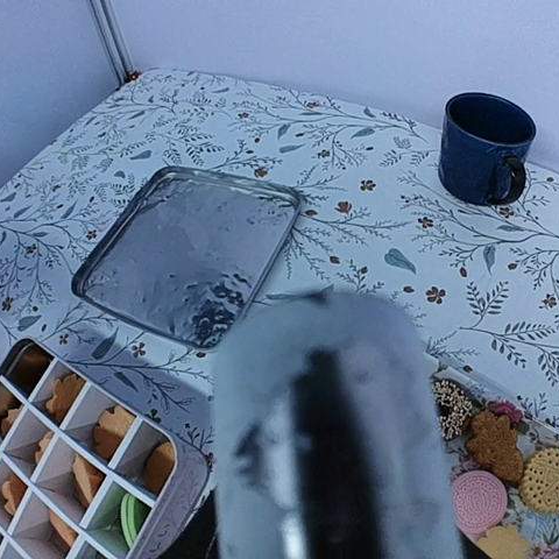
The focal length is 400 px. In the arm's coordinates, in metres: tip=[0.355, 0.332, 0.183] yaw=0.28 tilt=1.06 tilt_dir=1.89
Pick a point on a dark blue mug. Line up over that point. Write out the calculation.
Dark blue mug: at (488, 131)
Spot straight below the gripper: (334, 507)
Offset right in the image ≈ 0.177 m
Offset up in the image ≈ 0.323 m
Image right, in the arm's axes = (cos(yaw), sin(yaw)) = (cos(0.28), sin(0.28)) = (0.961, 0.276)
Image up, in the arm's axes = (-sin(yaw), cos(yaw)) = (-0.276, 0.961)
Move = offset right * image right + offset up * image up = 0.177 * (0.961, 0.276) + 0.323 * (-0.276, 0.961) = (0.081, 0.359) m
Goal = tip + move = (0.355, 0.332) + (0.081, 0.359) = (0.436, 0.691) m
Distance to move = sqrt(0.081^2 + 0.359^2) = 0.368 m
Lined up to begin with (within 0.02 m)? 0.368 >= 0.02, so no
